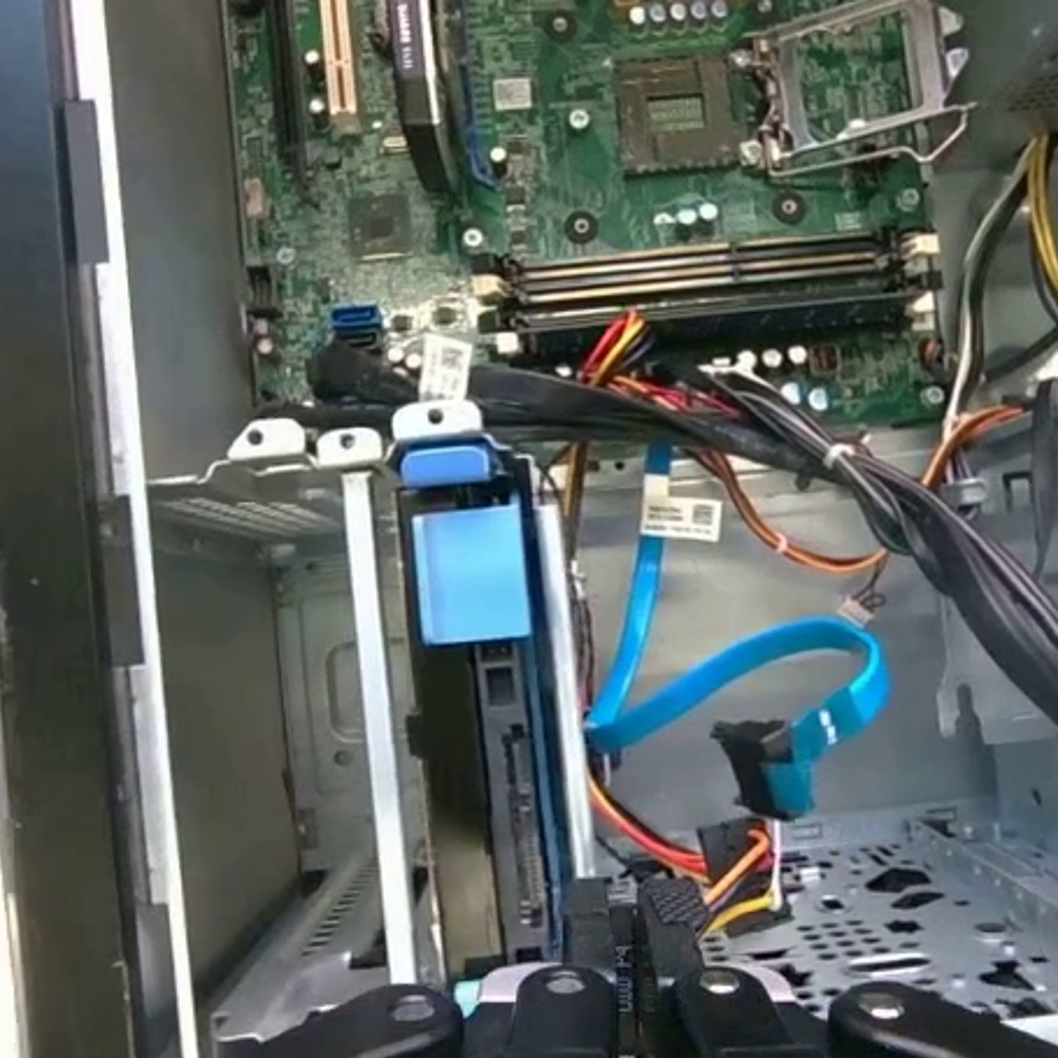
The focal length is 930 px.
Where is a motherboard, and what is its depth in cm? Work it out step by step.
Location: (496, 175)
Opposite edges: (242, 212), (926, 212)
Size in the image = 926 - 242 = 684 px
Physical size ≈ 24.4 cm
Depth = focal length * physical size / size in the image = 930 * 24.4 / 684 = 33.2 cm
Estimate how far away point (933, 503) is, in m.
0.255
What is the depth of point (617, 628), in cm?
33.9
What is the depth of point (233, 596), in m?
0.288
